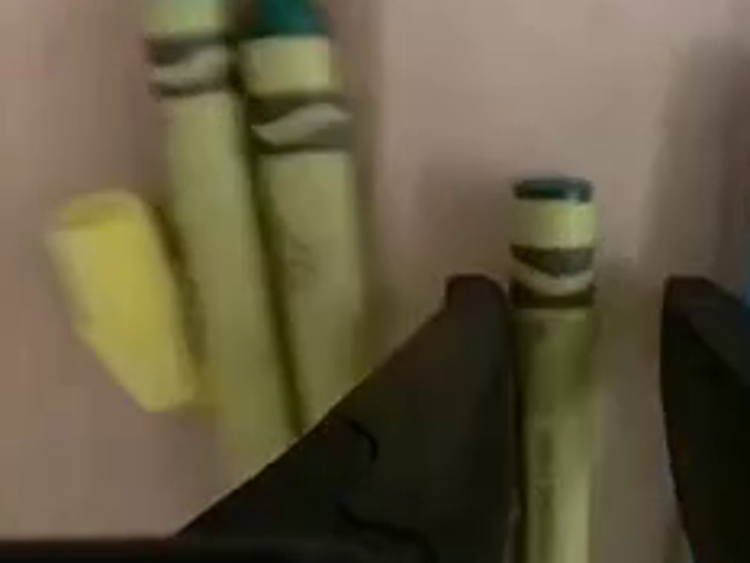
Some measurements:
Measuring each object's horizontal distance from the right edge of the image, which is farther, the yellow stub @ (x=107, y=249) or the green crayon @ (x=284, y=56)?
Answer: the yellow stub
To keep the yellow stub from colliding with the green crayon, which sideways direction in the image should it not be moved, right or left?
Answer: right
For a loop over y counting down from height-1 in top-left-origin pixel coordinates, which is reached first, the yellow stub or the green crayon?
Answer: the yellow stub
If this photo were flipped upside down, would the green crayon appear above the yellow stub?
Answer: no
